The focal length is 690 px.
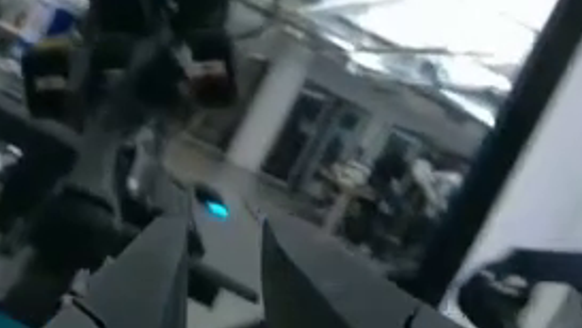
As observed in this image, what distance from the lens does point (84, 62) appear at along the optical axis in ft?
1.80

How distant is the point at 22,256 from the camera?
2.057 ft

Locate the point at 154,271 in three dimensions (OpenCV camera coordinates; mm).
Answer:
(-17, 13, 83)

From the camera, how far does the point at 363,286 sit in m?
0.08

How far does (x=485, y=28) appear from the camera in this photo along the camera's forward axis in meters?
4.83

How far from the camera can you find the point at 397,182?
483.2 cm

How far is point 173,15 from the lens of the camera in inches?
23.93

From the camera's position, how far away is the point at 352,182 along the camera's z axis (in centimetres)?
485.9

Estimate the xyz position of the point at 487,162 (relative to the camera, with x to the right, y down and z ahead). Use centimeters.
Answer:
(19.4, -0.2, 75.4)

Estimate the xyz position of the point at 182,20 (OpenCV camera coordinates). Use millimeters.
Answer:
(-99, -129, 609)

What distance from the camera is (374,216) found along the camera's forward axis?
4.81 m

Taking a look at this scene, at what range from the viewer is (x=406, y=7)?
15.909 ft
